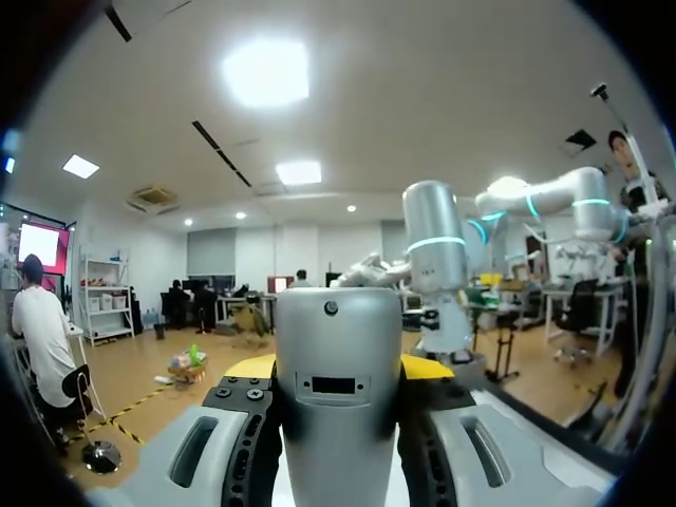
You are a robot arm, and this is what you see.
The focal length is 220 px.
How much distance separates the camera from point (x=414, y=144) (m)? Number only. 2.335
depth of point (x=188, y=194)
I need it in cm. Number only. 305.2
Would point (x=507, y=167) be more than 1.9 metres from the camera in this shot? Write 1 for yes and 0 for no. 1
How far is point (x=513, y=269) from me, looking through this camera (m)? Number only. 3.285
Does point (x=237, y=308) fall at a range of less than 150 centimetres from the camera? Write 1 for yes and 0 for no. 0
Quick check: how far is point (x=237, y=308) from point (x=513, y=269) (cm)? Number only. 490.1
